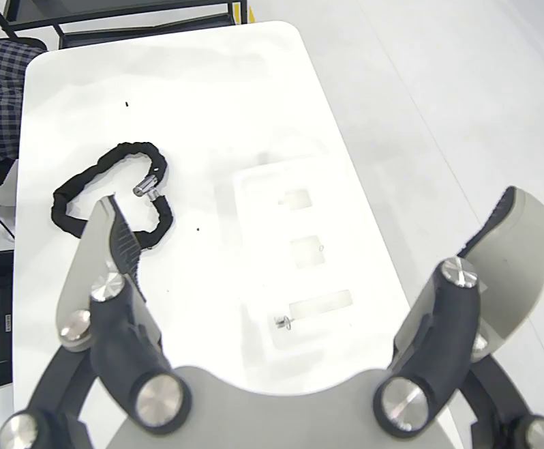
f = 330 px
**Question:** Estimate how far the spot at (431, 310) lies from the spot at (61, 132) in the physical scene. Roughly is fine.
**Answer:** Around 72 cm

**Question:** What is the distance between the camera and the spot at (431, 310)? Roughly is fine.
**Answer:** Around 8 cm

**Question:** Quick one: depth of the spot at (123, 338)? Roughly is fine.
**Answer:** Around 8 cm

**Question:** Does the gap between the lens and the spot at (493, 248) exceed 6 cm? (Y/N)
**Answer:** Y

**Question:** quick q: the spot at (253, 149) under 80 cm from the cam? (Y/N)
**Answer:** Y

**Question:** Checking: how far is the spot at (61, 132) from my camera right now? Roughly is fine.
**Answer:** Around 61 cm

